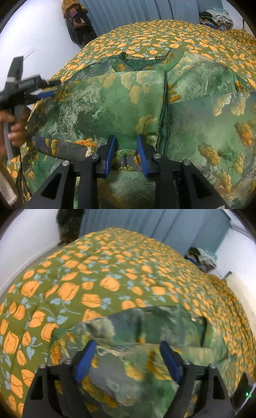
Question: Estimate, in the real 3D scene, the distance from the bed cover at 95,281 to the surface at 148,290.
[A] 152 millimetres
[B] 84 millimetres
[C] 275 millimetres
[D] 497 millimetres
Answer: A

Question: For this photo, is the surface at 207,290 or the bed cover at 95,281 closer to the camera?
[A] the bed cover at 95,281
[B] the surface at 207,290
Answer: A

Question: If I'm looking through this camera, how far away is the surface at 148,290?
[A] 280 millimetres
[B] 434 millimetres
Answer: A

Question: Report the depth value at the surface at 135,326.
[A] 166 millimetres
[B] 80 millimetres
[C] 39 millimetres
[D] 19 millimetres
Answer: A

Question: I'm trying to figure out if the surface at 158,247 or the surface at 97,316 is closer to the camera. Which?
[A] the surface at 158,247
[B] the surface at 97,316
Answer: B

